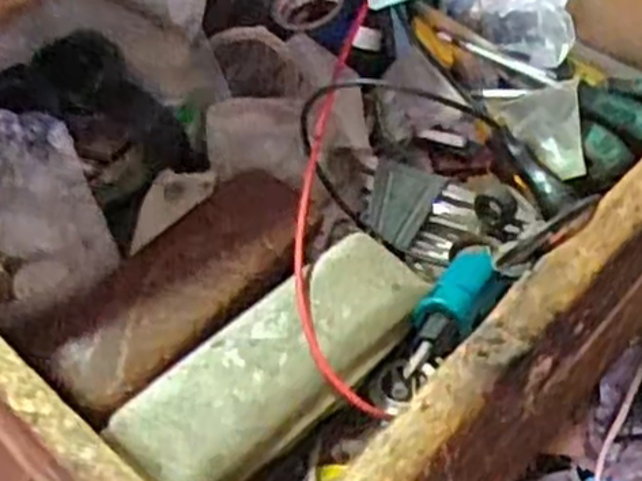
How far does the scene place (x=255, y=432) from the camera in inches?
14.70

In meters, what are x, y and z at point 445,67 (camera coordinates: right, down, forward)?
(0.073, -0.102, 0.531)

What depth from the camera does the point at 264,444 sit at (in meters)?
0.373

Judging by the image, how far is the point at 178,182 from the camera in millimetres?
495

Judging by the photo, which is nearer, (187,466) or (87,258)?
(187,466)

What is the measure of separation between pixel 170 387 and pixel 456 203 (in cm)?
19.4

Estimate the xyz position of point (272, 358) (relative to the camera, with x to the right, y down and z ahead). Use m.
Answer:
(-0.020, 0.050, 0.396)

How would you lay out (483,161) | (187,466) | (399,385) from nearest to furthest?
(187,466), (399,385), (483,161)

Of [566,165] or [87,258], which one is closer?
[87,258]

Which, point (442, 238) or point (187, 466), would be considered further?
point (442, 238)

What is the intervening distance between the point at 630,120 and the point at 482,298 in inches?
5.57

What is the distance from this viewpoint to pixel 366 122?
1.683 feet

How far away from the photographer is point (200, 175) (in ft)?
1.629

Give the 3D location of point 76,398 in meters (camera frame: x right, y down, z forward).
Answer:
(-0.096, 0.063, 0.381)

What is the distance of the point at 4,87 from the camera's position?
0.453 metres

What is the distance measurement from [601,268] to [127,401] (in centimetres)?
19.7

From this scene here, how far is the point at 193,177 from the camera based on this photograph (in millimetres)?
496

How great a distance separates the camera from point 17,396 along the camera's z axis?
0.326 metres

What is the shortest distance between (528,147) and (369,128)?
0.090 metres

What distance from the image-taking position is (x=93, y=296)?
0.415m

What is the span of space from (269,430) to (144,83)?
0.193m

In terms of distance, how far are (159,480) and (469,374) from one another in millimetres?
130

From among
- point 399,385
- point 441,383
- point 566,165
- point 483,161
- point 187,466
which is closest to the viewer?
point 441,383
